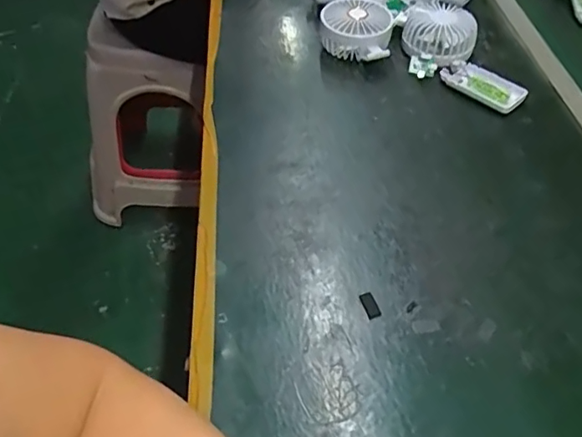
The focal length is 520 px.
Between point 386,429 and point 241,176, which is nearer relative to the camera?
point 386,429

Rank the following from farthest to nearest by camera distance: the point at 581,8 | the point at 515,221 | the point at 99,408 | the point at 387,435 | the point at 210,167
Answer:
the point at 581,8, the point at 210,167, the point at 515,221, the point at 387,435, the point at 99,408

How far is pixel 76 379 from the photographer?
30.4cm

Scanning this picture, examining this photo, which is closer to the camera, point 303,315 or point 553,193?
point 303,315

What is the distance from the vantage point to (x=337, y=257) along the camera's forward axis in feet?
1.478

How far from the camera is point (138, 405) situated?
30.8cm

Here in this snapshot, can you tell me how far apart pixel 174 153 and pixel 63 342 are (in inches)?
48.74

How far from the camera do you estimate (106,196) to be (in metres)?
1.237

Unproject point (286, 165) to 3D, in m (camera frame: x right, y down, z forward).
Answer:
(-0.005, -0.053, 0.527)

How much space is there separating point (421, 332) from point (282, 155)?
0.764ft

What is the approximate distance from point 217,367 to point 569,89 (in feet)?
1.689

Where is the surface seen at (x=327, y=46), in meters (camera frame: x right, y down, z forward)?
(0.045, -0.214, 0.644)

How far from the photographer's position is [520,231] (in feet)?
1.522

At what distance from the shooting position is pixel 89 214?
1.387 m

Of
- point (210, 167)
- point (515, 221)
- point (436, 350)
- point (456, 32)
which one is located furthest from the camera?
point (456, 32)

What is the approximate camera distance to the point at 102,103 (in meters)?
1.180

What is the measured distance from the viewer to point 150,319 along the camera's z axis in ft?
3.888

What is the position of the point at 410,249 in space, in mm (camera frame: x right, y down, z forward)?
(105, 27, 457)

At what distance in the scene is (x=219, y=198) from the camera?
20.17 inches

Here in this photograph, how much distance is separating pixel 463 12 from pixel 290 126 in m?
0.267

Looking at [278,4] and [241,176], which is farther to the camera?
[278,4]

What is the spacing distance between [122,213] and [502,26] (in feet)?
3.106

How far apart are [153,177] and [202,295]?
0.850 meters
